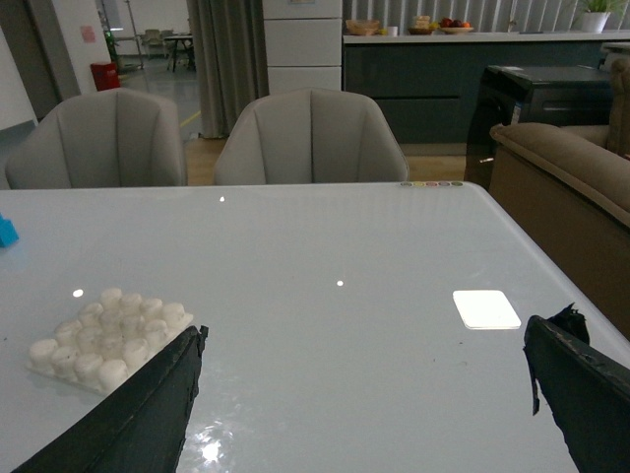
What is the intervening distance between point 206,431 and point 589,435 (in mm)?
352

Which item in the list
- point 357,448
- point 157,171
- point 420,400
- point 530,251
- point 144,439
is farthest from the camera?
point 157,171

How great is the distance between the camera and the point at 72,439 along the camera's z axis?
0.064m

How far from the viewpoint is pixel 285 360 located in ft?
1.442

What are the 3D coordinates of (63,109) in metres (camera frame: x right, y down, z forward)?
(-0.677, -0.353, 1.043)

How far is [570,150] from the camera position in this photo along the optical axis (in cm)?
124.9

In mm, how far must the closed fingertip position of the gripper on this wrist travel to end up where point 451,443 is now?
318

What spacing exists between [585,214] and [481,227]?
24.76 inches

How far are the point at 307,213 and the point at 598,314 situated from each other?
1.616 ft

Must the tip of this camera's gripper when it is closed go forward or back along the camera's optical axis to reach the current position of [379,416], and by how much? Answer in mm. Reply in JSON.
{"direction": "forward", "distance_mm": 276}

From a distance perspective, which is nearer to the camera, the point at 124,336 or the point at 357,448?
the point at 357,448

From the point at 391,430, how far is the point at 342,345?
0.383ft

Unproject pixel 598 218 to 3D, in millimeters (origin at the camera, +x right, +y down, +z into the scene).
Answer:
(776, -63, 1066)

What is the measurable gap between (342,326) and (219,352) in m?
0.150

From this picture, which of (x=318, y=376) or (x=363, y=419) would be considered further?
(x=318, y=376)

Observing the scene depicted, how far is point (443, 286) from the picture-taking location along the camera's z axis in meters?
0.556

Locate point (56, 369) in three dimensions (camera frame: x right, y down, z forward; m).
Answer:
(-0.267, 0.132, 0.400)

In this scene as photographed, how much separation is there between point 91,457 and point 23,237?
31.98 inches

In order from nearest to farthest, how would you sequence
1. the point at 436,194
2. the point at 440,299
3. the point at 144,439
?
the point at 144,439
the point at 440,299
the point at 436,194

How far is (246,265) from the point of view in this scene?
0.614 metres

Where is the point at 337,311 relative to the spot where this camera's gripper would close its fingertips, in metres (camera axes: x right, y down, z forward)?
(0.021, 0.070, 0.413)

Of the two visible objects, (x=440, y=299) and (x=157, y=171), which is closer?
(x=440, y=299)

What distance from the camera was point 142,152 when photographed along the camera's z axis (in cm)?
103.6

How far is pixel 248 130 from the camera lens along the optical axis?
99.4cm

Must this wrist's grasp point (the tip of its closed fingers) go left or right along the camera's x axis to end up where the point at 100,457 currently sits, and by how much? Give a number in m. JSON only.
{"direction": "left", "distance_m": 0.042}

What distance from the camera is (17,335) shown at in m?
0.476

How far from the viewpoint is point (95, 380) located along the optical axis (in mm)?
385
